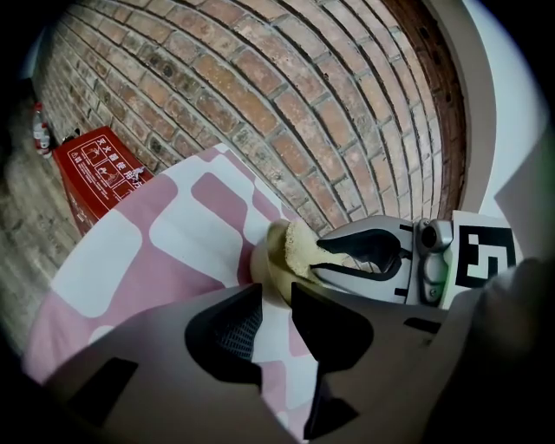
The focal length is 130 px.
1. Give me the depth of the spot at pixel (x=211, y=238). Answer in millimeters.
Roughly 130 mm from the viewpoint.
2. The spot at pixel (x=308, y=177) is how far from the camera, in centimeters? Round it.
32 cm from the camera.
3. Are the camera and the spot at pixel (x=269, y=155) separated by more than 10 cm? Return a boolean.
True
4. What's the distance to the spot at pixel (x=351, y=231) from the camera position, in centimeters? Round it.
Close to 14 cm.
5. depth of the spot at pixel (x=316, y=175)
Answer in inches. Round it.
Close to 13 in.
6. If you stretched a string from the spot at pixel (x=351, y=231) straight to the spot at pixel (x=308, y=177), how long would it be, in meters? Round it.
About 0.22 m.
